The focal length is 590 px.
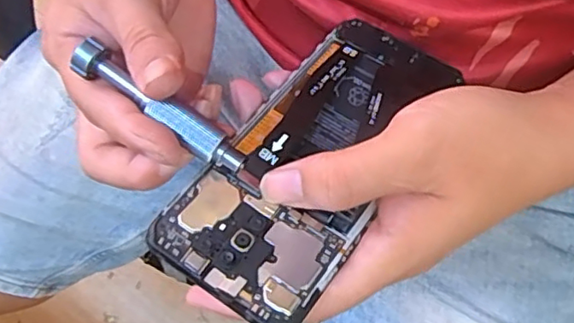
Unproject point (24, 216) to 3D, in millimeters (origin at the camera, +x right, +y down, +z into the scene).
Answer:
(-199, 42, 452)

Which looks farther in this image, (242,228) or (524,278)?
(524,278)

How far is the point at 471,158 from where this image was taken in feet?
0.75

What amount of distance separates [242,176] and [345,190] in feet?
0.16

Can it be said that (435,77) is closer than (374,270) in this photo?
No

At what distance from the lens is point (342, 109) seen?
27.8cm

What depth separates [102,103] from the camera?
0.25m

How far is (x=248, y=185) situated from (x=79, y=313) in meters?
0.82

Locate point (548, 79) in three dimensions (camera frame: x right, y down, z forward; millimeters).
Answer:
(148, -46, 330)

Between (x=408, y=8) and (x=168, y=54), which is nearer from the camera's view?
(x=168, y=54)

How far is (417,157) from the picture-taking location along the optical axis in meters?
0.23

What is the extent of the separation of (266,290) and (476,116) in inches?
4.28

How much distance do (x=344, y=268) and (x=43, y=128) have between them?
0.29 metres

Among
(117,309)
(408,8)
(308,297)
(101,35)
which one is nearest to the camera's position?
(308,297)

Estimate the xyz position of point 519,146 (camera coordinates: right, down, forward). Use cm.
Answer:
(9.5, -0.6, 23.8)

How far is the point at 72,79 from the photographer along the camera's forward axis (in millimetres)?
266

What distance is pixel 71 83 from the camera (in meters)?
0.27

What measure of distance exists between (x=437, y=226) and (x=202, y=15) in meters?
0.17

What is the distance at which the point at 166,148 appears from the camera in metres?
0.23

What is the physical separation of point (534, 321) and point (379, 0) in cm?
24.1

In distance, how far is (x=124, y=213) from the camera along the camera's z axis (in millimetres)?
468

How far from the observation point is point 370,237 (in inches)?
9.50

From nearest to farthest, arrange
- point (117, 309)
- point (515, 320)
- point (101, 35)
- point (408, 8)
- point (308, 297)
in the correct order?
1. point (308, 297)
2. point (101, 35)
3. point (408, 8)
4. point (515, 320)
5. point (117, 309)
